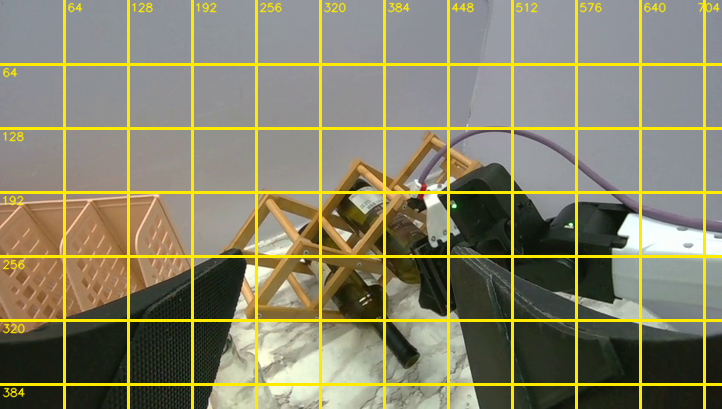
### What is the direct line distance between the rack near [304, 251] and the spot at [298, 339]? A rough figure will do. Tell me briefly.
About 23 cm, straight-line.

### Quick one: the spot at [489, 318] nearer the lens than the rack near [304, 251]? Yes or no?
Yes.

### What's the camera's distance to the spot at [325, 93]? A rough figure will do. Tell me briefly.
Approximately 66 cm.

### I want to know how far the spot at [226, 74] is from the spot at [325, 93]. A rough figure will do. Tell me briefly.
Estimated: 18 cm.

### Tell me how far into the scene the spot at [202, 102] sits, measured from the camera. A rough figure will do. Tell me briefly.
Somewhere near 56 cm.

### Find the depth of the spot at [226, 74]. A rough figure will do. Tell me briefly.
That's 55 cm.

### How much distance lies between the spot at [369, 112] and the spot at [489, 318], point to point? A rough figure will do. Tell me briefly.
My estimate is 67 cm.

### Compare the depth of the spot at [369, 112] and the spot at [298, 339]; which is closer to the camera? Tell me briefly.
The spot at [298, 339] is closer.

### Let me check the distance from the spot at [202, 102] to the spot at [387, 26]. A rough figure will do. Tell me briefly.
Estimated: 34 cm.

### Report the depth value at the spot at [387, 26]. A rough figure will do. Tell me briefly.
About 65 cm.

